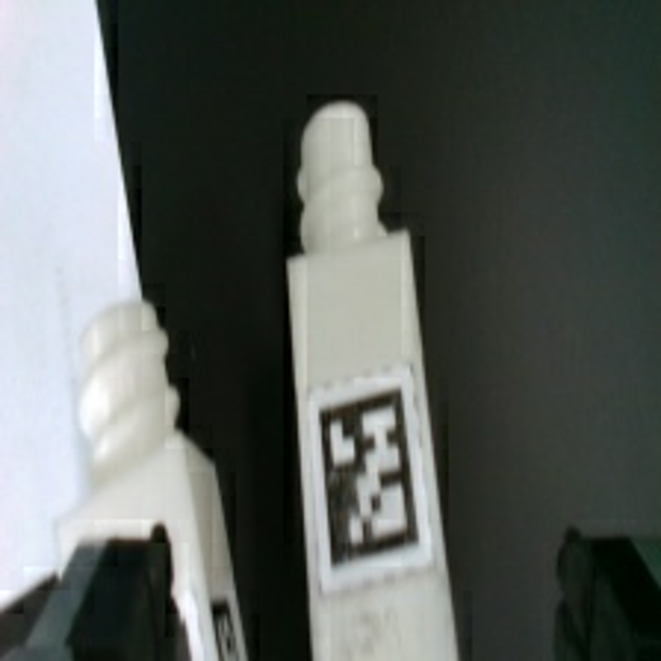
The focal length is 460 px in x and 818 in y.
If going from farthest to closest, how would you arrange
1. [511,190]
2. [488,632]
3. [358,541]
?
[511,190] → [488,632] → [358,541]

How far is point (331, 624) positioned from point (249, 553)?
4.0cm

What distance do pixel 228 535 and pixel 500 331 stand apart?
0.285 ft

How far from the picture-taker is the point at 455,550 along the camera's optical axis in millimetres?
131

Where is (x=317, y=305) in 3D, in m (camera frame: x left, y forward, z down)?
(0.004, 0.111, -0.003)

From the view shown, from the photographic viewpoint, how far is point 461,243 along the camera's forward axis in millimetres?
146

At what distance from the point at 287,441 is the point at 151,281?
5.1 cm

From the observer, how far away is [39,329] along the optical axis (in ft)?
0.472

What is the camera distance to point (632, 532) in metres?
0.132

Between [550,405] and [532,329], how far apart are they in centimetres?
1.4

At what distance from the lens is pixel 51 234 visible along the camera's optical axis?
14.9cm

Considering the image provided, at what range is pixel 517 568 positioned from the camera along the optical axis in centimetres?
13.0

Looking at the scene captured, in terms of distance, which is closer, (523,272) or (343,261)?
(343,261)

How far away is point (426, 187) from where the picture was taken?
14.9cm

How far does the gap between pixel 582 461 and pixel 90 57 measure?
17.2 cm

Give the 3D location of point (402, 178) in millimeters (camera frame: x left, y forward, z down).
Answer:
(-22, 149, -27)

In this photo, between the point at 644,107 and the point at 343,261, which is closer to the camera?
the point at 343,261

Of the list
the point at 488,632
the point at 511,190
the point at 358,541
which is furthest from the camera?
the point at 511,190

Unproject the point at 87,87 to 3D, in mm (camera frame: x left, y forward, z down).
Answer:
(83, 156, -45)

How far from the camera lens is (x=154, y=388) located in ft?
0.397

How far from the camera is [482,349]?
0.460ft

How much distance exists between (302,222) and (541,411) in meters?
0.076
